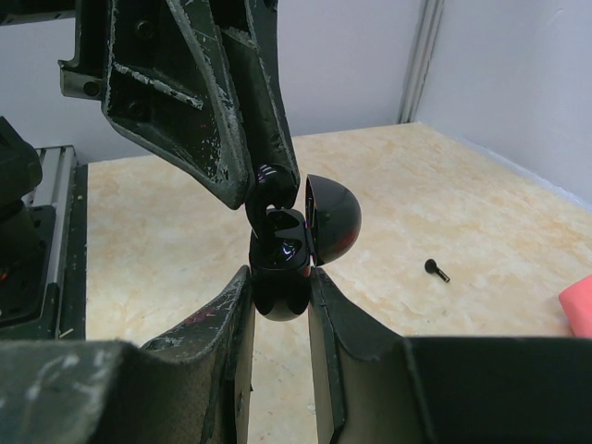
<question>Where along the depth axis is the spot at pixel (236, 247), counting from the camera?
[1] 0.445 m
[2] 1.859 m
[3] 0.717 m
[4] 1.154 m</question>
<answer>[1] 0.445 m</answer>
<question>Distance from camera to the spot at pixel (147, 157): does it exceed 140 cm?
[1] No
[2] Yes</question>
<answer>[1] No</answer>
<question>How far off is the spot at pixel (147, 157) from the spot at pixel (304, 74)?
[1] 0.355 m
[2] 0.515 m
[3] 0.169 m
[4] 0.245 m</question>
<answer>[1] 0.355 m</answer>
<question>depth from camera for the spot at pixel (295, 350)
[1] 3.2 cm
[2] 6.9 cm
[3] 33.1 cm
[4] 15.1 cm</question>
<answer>[3] 33.1 cm</answer>
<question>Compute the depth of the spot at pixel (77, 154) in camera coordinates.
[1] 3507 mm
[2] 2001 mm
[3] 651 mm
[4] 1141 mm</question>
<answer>[3] 651 mm</answer>
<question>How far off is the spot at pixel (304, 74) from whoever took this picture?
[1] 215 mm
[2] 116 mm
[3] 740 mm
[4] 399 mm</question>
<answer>[3] 740 mm</answer>
